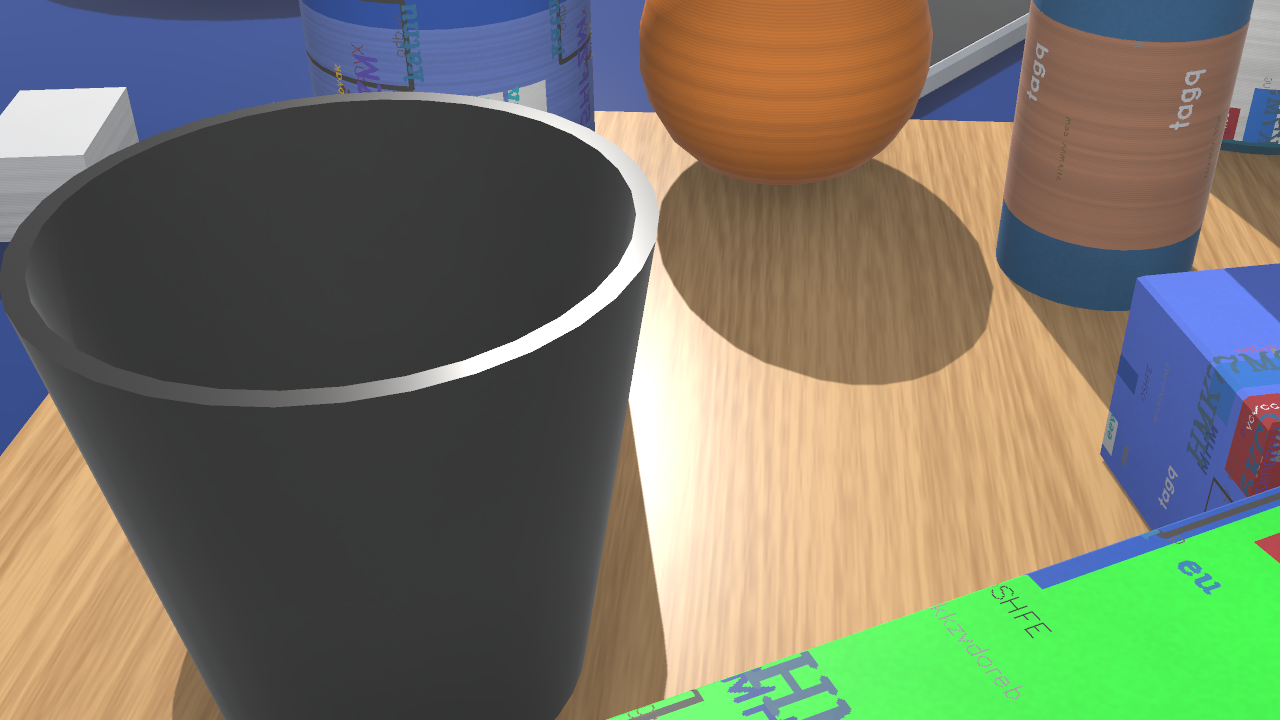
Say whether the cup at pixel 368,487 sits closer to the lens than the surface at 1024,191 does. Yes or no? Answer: yes
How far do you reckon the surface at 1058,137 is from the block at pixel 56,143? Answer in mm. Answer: 228mm
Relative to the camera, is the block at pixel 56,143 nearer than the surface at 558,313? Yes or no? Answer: no
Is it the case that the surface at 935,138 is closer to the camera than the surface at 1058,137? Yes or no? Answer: no
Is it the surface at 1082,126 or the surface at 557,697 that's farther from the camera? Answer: the surface at 1082,126
